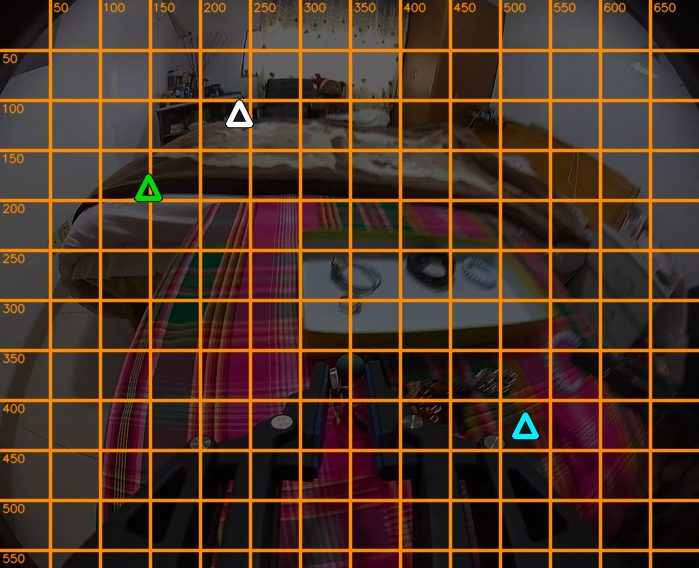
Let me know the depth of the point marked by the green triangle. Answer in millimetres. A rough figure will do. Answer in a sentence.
The distance from the camera to the point marked by the green triangle comes out to 455mm.
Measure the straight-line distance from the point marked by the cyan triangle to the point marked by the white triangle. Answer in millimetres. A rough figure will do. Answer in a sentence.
The direct distance between the point marked by the cyan triangle and the point marked by the white triangle works out to 2560mm.
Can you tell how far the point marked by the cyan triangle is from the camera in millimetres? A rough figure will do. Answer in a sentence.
Relative to the camera, the point marked by the cyan triangle sits at a depth of 179mm.
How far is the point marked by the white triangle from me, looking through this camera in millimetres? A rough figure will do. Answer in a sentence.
The distance from the camera to the point marked by the white triangle is 1760mm.
